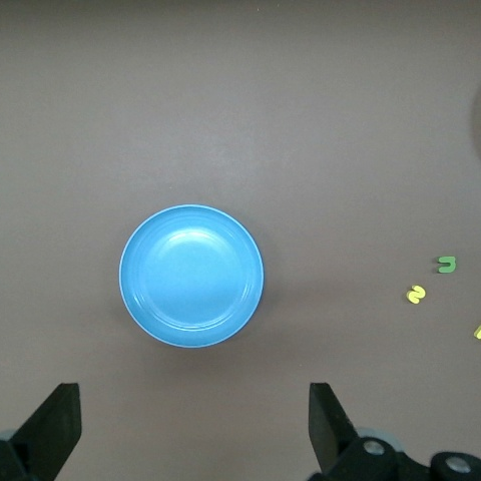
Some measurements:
Fingertips to the blue plate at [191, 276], what's the distance (mm)?
Answer: 387 mm
